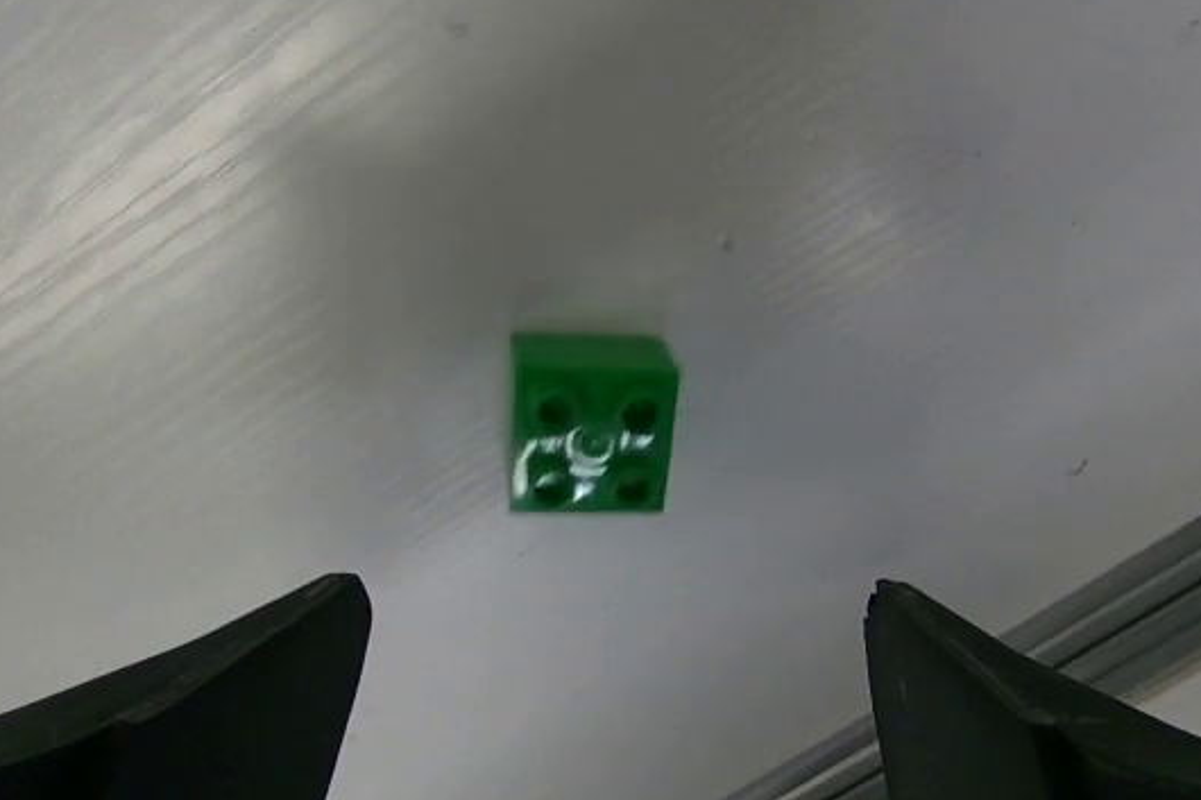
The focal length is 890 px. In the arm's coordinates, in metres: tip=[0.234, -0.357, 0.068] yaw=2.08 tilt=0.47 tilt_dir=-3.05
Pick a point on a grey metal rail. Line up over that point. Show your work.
Grey metal rail: pixel (816, 789)
Going straight down, the gripper lands at: (575, 518)
Error right in the image ~ 0.071 m
Error up in the image ~ -0.108 m
Image right, in the arm's axes = (cos(yaw), sin(yaw)) = (cos(2.08), sin(2.08)) = (-0.487, 0.873)
Image up, in the arm's axes = (-sin(yaw), cos(yaw)) = (-0.873, -0.487)
Move = error right * image right + error up * image up = 0.071 * (-0.487, 0.873) + (-0.108) * (-0.873, -0.487) = (0.060, 0.115) m
New position = tip + move = (0.234, -0.357) + (0.060, 0.115) = (0.294, -0.242) m
Length of the move = sqrt(0.060**2 + 0.115**2) = 0.130 m
Lined up before the move (within 0.02 m)? 0.130 >= 0.02, so no
